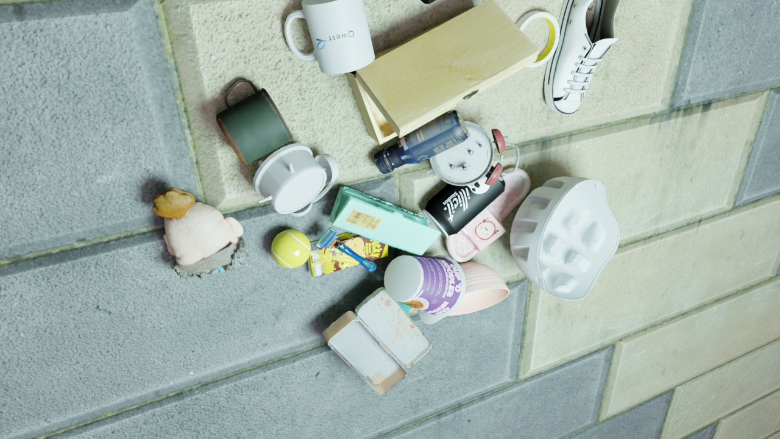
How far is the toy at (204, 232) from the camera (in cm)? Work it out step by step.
Endpoints: (164, 232), (243, 232)
Real size ≈ 12.0 cm
Apparent size = 243 − 164 = 79 px
Focal length ≈ 560 px
Distance = focal length × real size ÷ apparent size = 560 × 12.0 ÷ 79 = 85.1 cm
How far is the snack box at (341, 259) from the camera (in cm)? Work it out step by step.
Endpoints: (308, 266), (388, 246)
Real size ≈ 14.9 cm
Apparent size = √((388 − 308)² + (266 − 246)²) = 82 px
Distance = focal length × real size ÷ apparent size = 560 × 14.9 ÷ 82 = 101.8 cm
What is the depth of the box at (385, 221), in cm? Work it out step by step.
Endpoints: (333, 205), (436, 239)
Real size ≈ 18.7 cm
Apparent size = √((436 − 333)² + (239 − 205)²) = 108 px
Distance = focal length × real size ÷ apparent size = 560 × 18.7 ÷ 108 = 97.0 cm
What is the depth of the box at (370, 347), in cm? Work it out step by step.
Endpoints: (342, 315), (404, 377)
Real size ≈ 17.0 cm
Apparent size = √((404 − 342)² + (377 − 315)²) = 88 px
Distance = focal length × real size ÷ apparent size = 560 × 17.0 ÷ 88 = 108.2 cm
